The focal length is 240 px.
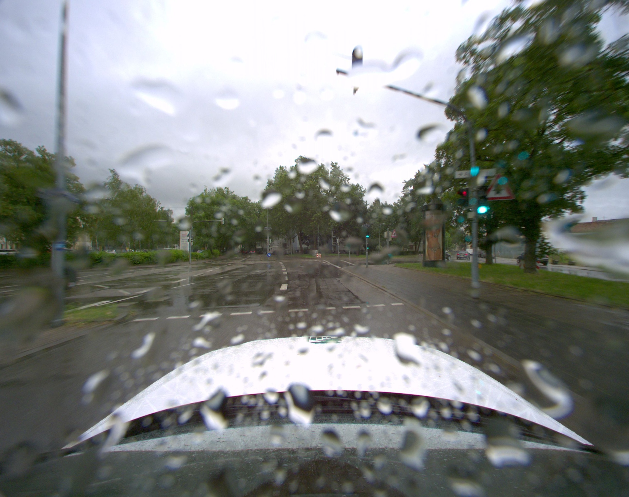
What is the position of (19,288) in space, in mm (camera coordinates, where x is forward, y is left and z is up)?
(19426, 24696, -3342)

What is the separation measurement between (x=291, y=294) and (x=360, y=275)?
5.92 metres

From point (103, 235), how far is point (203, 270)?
82.6 ft

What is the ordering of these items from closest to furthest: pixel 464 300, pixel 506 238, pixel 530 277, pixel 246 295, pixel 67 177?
1. pixel 67 177
2. pixel 464 300
3. pixel 246 295
4. pixel 530 277
5. pixel 506 238

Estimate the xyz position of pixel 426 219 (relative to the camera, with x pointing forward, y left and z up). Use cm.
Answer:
(1648, -756, 190)

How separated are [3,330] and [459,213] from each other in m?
26.0

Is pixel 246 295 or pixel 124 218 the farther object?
pixel 124 218

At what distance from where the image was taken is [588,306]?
557 cm

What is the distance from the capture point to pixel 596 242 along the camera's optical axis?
221 feet

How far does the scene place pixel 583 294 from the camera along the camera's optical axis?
6262 millimetres

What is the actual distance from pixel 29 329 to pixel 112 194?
36.9 m

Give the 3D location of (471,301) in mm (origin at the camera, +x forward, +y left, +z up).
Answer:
(6500, -4207, -1470)

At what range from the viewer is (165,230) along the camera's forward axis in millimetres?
60053

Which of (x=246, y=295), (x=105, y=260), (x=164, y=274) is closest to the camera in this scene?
(x=246, y=295)

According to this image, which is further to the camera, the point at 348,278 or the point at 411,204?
the point at 411,204

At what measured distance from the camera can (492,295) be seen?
22.8 ft

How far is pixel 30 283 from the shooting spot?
1966 centimetres

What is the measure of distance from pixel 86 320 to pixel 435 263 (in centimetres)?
1696

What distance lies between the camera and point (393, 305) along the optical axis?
6.35 meters

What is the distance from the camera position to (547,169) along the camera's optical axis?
8004mm

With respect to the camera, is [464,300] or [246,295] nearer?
[464,300]

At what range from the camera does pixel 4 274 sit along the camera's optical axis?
62.7 feet

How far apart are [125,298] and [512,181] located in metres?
16.7
